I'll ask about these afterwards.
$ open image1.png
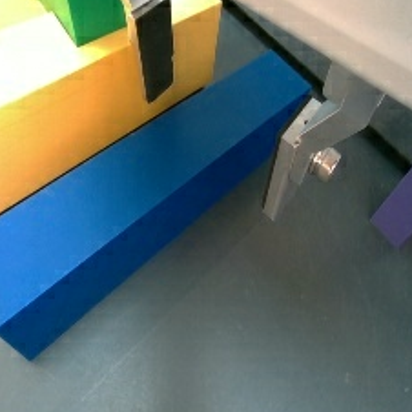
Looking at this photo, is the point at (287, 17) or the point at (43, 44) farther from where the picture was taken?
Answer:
the point at (43, 44)
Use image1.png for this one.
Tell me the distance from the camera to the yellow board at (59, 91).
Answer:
145 mm
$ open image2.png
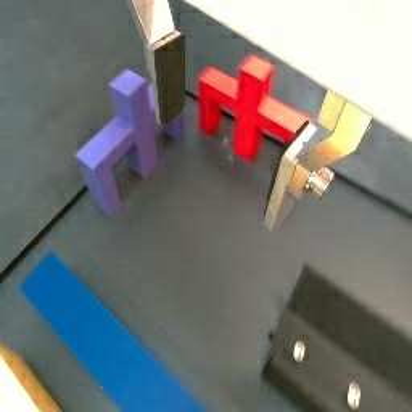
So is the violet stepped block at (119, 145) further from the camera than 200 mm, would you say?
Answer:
yes
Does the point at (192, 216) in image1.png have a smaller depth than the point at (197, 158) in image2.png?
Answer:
yes
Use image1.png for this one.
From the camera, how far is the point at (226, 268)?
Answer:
166 mm
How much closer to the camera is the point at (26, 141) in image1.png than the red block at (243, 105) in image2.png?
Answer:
173 mm
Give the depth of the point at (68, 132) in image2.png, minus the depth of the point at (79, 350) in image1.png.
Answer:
189 mm
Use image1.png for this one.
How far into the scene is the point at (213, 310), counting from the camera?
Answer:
154 mm
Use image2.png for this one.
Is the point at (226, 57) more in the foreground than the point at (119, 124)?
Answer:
no
